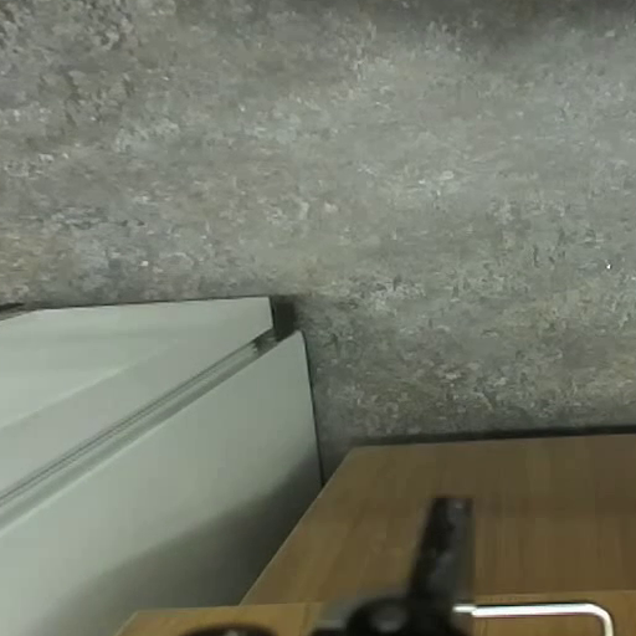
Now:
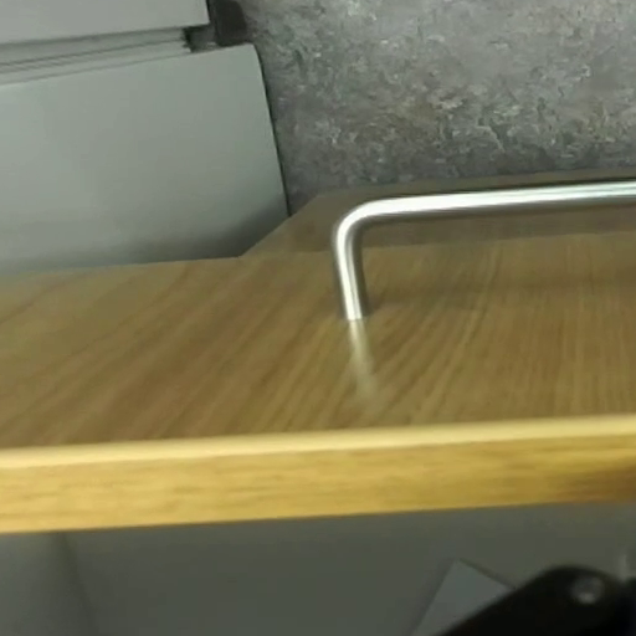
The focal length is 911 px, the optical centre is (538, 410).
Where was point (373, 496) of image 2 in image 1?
out of view
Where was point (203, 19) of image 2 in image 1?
[268, 326]
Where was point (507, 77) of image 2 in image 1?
[497, 357]
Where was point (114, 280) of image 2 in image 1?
[267, 619]
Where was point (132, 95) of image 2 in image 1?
[224, 403]
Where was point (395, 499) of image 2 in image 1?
out of view
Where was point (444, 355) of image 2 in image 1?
out of view
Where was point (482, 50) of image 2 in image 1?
[478, 337]
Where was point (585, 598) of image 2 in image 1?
on the gripper
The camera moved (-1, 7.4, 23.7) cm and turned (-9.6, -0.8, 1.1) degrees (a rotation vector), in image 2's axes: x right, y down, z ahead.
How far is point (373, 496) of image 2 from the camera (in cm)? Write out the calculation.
Same point in image 1: out of view, so can't triangulate
Depth ≈ 17.2 cm
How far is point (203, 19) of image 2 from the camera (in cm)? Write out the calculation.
Same point in image 1: (268, 326)
Lens distortion: small
Without the rotation = (268, 326) rotated by (9.6, 0.8, -1.1) degrees = (271, 174)
Shift in y = 174 - 19 = 155 px
Pixels from centre = 174 - 410 = -236 px
Depth = (focal length * move down - pixels from centre * move ahead) / shift = (911 * 7.4 - (-236) * 23.7) / 155 = (6741.4 - (-5593.2)) / 155 = 12334.6 / 155 = 79.6 cm
